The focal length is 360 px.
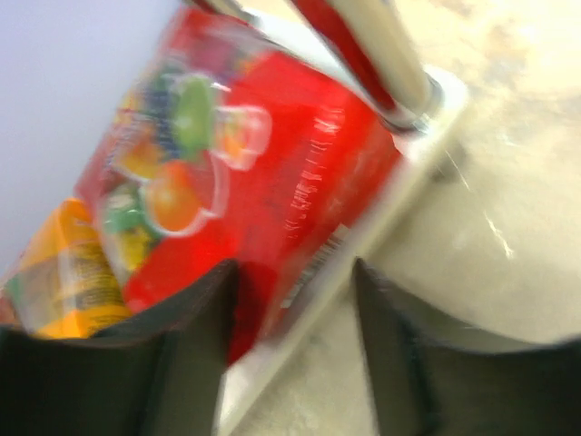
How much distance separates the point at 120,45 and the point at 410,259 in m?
0.444

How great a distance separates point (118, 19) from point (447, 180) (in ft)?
1.451

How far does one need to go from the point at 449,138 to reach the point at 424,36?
0.123 m

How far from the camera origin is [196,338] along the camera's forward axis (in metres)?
0.091

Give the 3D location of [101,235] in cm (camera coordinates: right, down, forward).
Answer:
(-10.4, 0.6, 18.8)

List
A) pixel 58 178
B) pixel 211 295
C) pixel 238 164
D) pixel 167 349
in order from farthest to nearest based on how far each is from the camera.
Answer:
pixel 58 178, pixel 238 164, pixel 211 295, pixel 167 349

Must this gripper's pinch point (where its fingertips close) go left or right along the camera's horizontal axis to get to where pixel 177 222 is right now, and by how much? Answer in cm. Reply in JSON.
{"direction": "left", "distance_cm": 5.2}

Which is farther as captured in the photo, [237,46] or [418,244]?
[418,244]

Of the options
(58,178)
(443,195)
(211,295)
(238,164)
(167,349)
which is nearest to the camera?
(167,349)

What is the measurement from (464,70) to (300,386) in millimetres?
226

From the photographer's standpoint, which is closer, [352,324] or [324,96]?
[324,96]

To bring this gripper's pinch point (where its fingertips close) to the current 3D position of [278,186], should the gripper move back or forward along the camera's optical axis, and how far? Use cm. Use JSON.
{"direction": "back", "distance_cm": 2.5}

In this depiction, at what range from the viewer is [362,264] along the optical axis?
13.4cm

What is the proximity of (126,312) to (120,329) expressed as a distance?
0.111 m

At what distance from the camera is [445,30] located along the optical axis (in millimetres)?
234

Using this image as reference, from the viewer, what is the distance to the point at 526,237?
17.9 centimetres

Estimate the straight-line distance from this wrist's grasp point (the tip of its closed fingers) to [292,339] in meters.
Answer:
0.049

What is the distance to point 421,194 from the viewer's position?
0.216 metres

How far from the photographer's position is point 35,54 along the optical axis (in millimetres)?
390

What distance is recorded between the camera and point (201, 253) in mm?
146

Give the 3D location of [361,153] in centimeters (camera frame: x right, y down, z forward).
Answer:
(2.2, -2.4, 12.3)

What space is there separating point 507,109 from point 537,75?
2.3 centimetres

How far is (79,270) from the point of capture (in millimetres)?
190

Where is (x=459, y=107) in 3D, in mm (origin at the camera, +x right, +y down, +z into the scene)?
(71, -51, 154)

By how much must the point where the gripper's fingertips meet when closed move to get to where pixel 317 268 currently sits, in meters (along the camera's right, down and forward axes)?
(0.010, 0.003, 0.017)

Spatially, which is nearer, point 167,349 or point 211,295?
point 167,349

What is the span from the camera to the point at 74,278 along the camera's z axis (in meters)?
0.186
